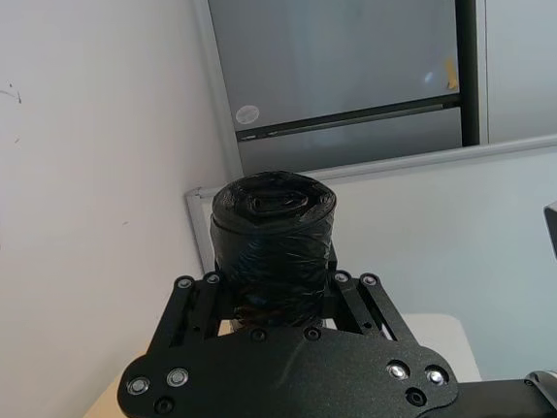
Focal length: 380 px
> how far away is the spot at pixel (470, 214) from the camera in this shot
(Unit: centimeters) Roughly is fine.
Approximately 81cm.
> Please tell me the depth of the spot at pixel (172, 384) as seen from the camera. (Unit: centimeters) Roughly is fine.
The depth is 10cm.
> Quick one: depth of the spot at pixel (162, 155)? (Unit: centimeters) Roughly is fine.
Somewhere near 75cm.
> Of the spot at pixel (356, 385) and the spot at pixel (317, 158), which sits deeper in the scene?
The spot at pixel (317, 158) is the farther one.
